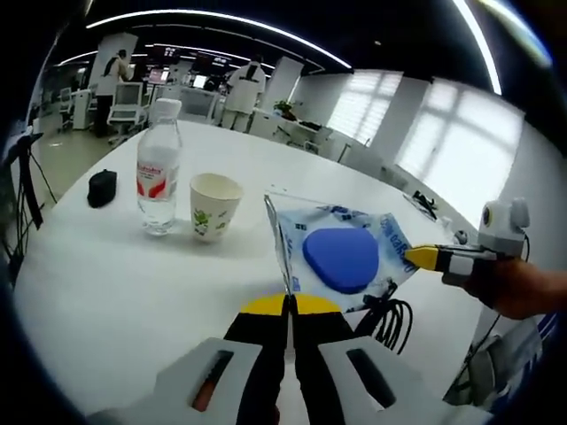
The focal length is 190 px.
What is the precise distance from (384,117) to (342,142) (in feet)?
3.32

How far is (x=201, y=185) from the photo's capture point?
9.33 inches

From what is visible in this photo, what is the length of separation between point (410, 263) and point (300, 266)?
15.4 cm

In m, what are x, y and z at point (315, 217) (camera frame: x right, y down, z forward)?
(0.030, 0.007, 0.217)

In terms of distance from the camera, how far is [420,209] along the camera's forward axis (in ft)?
4.02

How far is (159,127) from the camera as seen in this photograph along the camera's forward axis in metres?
0.15

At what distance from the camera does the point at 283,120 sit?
3135 mm

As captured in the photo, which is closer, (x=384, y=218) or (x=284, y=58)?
(x=384, y=218)

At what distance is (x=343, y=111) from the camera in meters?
4.05

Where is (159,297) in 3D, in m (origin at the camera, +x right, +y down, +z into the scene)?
(-0.143, 0.094, 0.152)

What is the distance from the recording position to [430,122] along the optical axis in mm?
2036

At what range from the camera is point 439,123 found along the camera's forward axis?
6.168 feet

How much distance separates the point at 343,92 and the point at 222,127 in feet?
11.34

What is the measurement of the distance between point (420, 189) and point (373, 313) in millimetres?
2747

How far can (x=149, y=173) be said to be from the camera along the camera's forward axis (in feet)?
0.53

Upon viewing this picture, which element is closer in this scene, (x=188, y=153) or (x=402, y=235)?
(x=402, y=235)

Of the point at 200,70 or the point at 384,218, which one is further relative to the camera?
the point at 200,70

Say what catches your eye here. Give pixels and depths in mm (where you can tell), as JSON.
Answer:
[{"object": "pale blue wipes pack", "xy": [341, 257], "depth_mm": 192}, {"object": "white table", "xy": [133, 283]}]
